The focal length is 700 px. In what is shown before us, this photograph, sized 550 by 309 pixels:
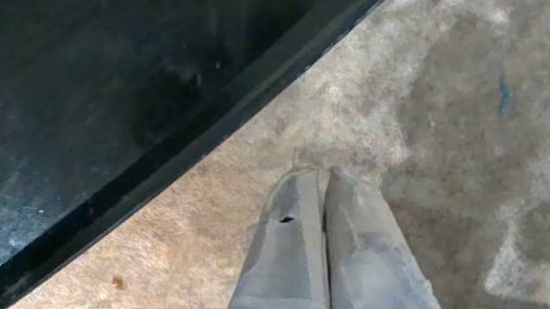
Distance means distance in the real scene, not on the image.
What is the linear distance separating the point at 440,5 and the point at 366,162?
12.7 centimetres

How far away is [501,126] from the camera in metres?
0.538

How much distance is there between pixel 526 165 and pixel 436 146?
7.2 cm

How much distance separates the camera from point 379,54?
0.532 meters

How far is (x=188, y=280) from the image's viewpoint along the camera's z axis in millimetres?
541

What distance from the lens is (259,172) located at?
53.6 cm

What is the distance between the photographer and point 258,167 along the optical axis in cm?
53.6

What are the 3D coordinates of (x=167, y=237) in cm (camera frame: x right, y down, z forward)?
(-8.5, 6.6, 53.9)

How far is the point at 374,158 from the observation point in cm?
53.7

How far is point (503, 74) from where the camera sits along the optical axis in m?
0.534

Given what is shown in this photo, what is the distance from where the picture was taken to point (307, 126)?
53.5 centimetres

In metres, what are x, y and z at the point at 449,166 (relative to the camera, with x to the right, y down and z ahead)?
(0.134, 0.011, 0.540)

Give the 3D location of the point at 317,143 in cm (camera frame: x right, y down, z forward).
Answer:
(3.2, -0.7, 53.6)

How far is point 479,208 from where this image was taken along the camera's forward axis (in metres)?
0.542
